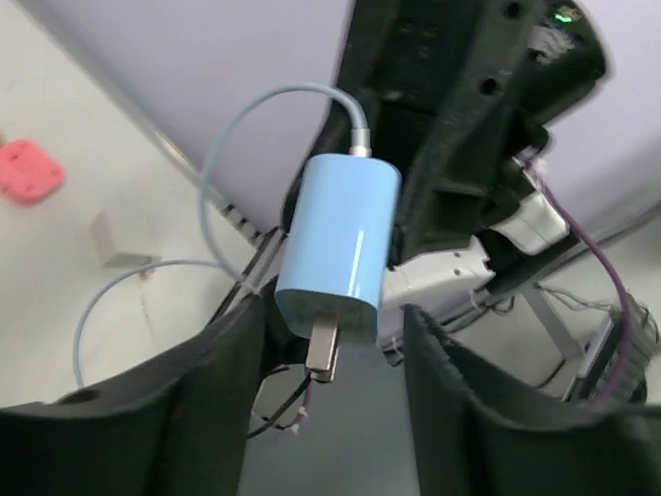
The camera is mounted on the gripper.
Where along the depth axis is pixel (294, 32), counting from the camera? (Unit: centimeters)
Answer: 64.9 centimeters
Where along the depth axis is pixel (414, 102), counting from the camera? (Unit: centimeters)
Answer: 20.0 centimeters
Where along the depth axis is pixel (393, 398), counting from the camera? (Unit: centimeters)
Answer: 78.2 centimeters
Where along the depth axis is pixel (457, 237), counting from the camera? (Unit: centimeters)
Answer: 19.2 centimeters
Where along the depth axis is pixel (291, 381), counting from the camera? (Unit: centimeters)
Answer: 57.6 centimeters
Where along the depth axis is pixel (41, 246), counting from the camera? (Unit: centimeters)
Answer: 45.1 centimeters
